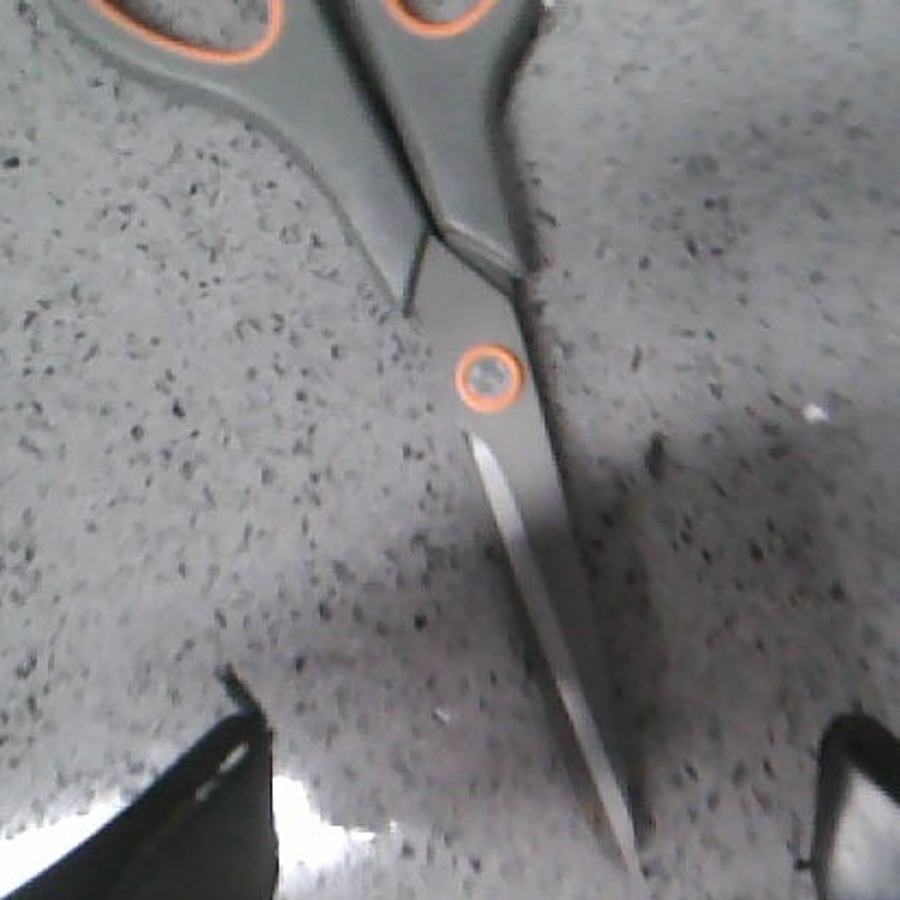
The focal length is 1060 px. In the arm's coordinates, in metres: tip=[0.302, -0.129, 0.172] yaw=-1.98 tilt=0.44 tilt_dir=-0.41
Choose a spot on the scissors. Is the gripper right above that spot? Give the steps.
Scissors: pixel (380, 96)
Spot straight below the gripper: (562, 723)
Offset right in the picture ≈ -0.027 m
Offset up in the picture ≈ 0.104 m
Picture right, in the arm's axes = (cos(yaw), sin(yaw)) = (cos(-1.98), sin(-1.98)) = (-0.398, -0.917)
Picture up, in the arm's axes = (-sin(yaw), cos(yaw)) = (0.917, -0.398)
Move = offset right · picture right + offset up · picture up = -0.027 · (-0.398, -0.917) + 0.104 · (0.917, -0.398) = (0.106, -0.017) m
Goal = tip + move = (0.302, -0.129) + (0.106, -0.017) = (0.408, -0.146) m
Length of the move = √(0.106² + (-0.017)²) = 0.107 m
Lined up (within 0.02 m)? 0.107 ≥ 0.02, so no
